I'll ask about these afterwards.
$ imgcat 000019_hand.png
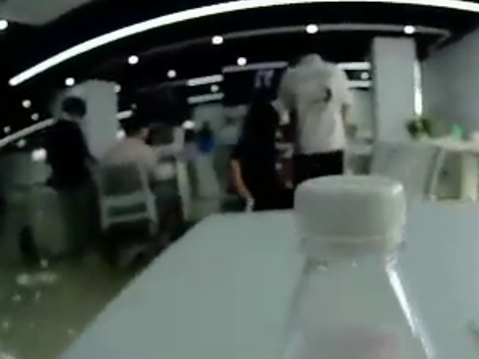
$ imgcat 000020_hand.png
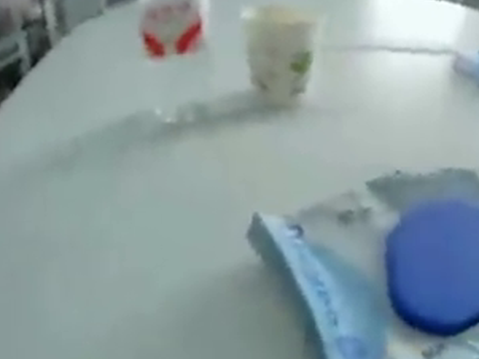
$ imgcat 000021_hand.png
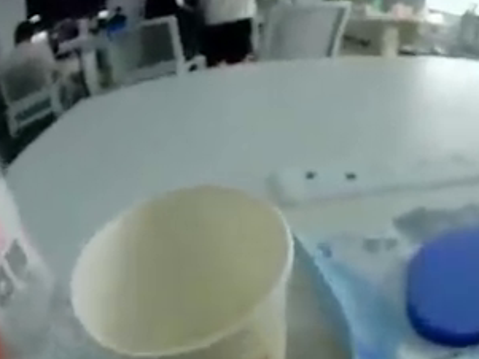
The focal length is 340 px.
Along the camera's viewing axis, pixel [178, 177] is 0.31 m out.
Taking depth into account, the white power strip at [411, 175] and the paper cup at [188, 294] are 0.21 m apart.
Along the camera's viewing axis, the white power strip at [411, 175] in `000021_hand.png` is 0.25 m out.
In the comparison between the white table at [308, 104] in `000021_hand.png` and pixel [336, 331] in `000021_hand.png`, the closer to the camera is pixel [336, 331] in `000021_hand.png`.
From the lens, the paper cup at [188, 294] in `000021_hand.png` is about 0.13 m away.
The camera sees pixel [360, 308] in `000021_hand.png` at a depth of 0.14 m.
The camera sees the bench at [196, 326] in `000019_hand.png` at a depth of 0.35 m.
